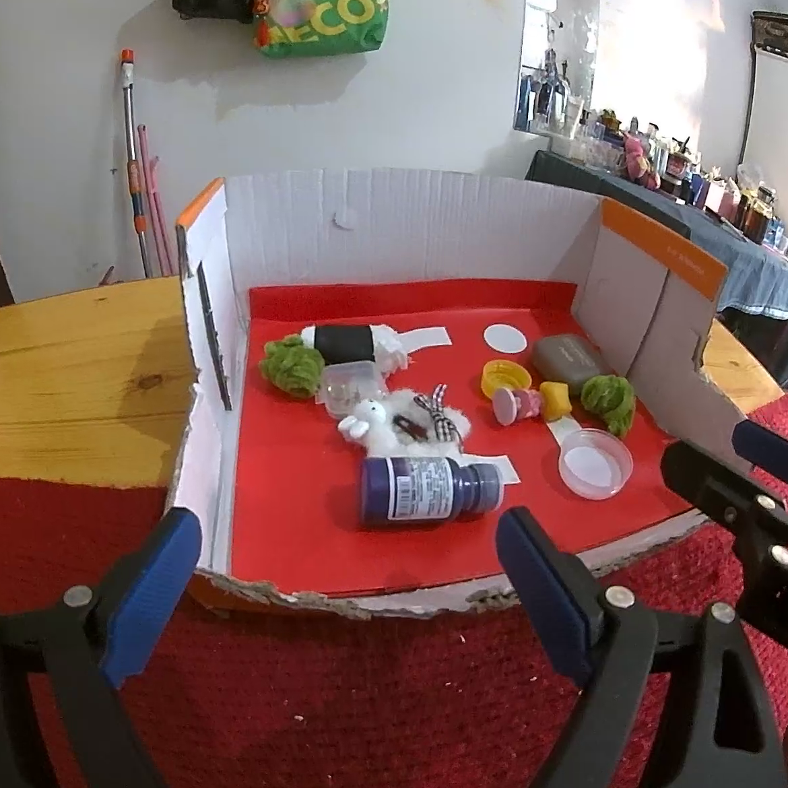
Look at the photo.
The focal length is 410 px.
Between the wooden table at (44, 364) and the red knitted cloth at (347, 706), the nearer to the camera turns out to be the red knitted cloth.
A gripper closing on the dark blue bottle at (428, 491) needs an opening of about 3 cm.
The distance from the camera to the yellow cap at (505, 376) comes out to 23 cm.
Comparing the white plush bunny at (381, 420) with the open cardboard box at (401, 229), the object at greater depth is the open cardboard box.
From the camera's viewpoint, the farther of the dark blue bottle at (428, 491) and the black roll at (343, 340) is the black roll.
The distance from the camera to the grey case at (569, 356) comes out to 23 cm.
